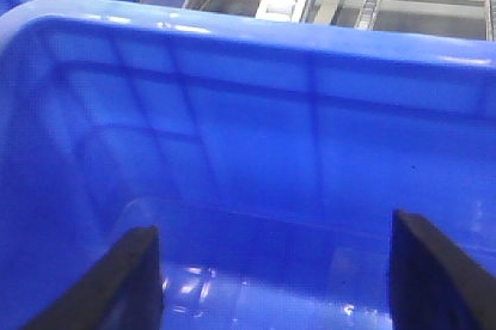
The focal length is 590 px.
Input: What distance along the pointing axis separates the jaws from the blue supply crate located at column 268, row 141 in centimeters?
Output: 17.5 centimetres
